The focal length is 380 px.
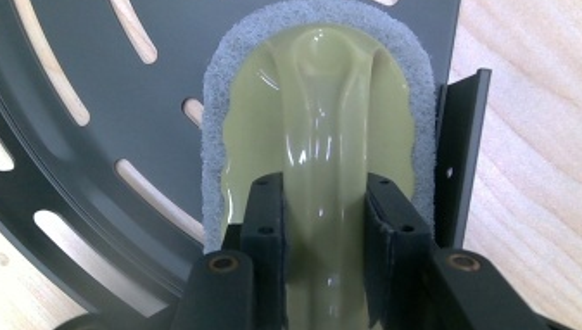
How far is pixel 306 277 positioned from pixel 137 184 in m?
0.105

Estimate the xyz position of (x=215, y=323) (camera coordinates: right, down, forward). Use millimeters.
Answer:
(-12, 24, 55)

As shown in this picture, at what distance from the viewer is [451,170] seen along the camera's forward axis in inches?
4.34

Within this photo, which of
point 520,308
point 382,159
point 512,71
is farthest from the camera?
point 512,71

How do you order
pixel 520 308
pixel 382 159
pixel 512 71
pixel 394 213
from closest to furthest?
pixel 520 308, pixel 394 213, pixel 382 159, pixel 512 71

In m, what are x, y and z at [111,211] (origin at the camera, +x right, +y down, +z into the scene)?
(-0.079, 0.021, 0.163)

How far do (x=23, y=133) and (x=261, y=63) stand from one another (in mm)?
127

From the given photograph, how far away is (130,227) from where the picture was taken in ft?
0.534

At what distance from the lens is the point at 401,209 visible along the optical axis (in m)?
0.083

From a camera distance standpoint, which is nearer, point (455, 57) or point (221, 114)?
point (221, 114)

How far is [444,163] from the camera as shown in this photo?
0.119 metres

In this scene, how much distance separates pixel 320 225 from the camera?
0.285 feet

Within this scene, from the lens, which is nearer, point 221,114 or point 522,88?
point 221,114

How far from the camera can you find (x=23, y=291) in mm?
172

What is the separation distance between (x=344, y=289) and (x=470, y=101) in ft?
0.231

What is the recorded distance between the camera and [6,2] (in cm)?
15.8

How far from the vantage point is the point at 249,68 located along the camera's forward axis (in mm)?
100

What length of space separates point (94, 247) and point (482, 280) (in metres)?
0.157

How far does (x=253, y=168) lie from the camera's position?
0.106 m

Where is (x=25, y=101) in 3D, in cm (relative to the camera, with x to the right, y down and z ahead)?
(-11.6, -2.8, 16.1)

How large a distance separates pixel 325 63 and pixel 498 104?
0.301 ft

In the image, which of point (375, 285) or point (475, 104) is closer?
point (375, 285)

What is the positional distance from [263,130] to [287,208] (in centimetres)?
2.4
